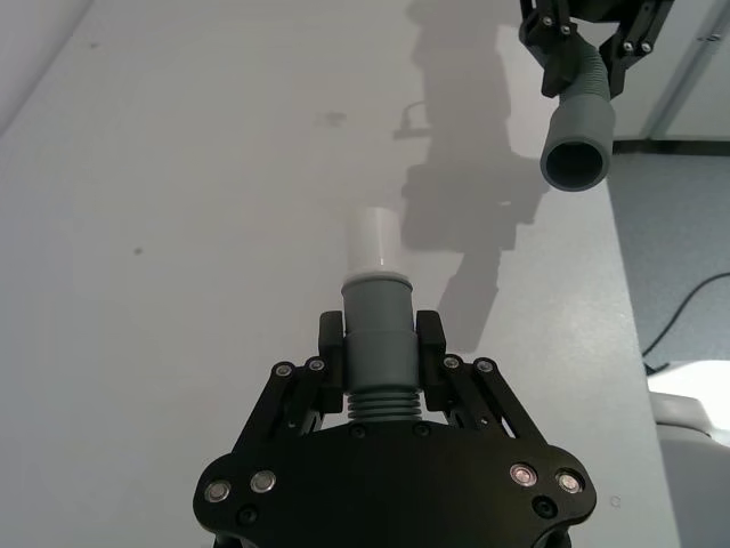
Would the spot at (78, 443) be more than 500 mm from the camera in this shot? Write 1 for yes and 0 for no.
0
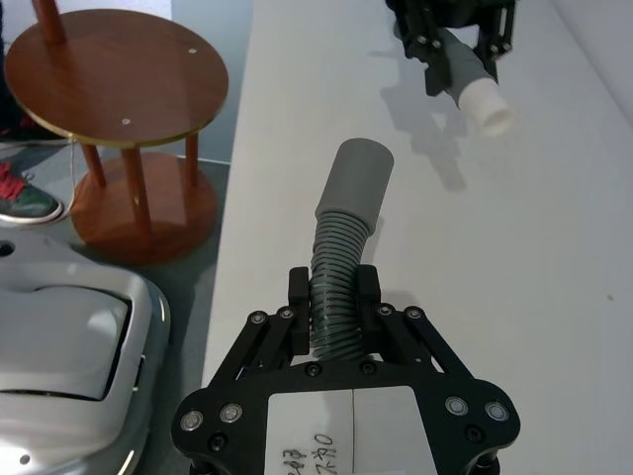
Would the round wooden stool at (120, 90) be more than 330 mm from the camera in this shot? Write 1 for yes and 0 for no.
1
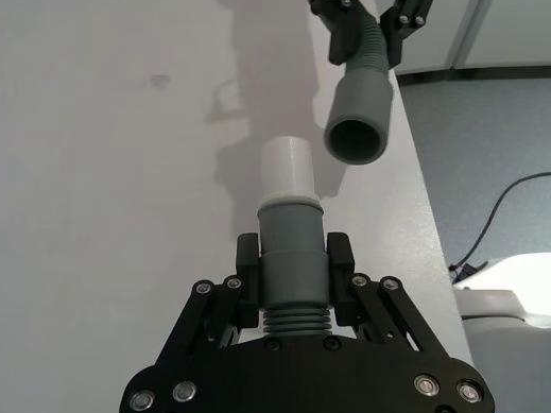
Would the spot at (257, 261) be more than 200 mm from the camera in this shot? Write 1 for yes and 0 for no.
0
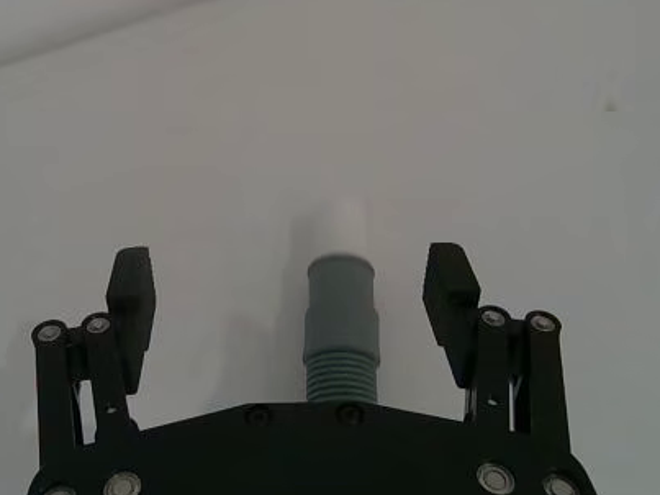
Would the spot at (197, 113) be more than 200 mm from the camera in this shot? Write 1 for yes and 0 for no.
1
